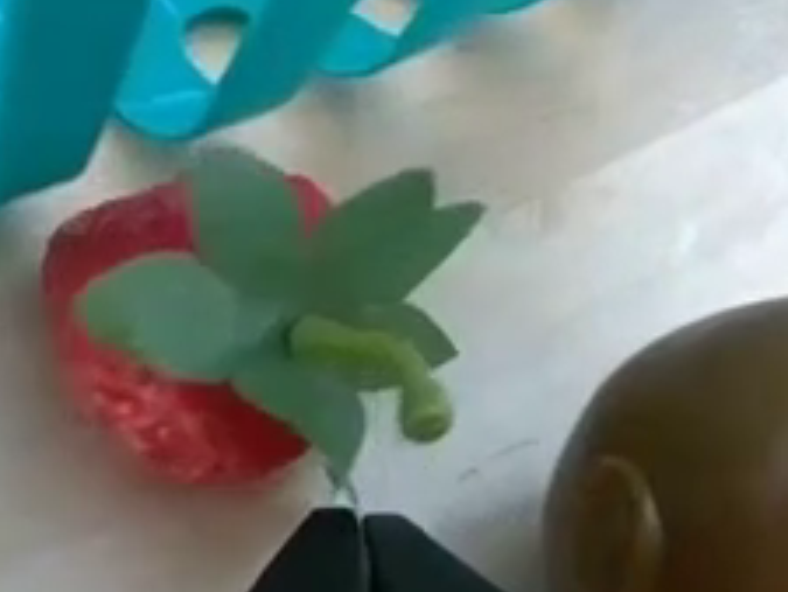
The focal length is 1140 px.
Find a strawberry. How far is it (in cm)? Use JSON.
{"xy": [229, 281], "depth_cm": 12.0}
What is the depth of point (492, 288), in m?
0.144
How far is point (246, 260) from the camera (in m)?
0.122
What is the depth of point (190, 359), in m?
0.116
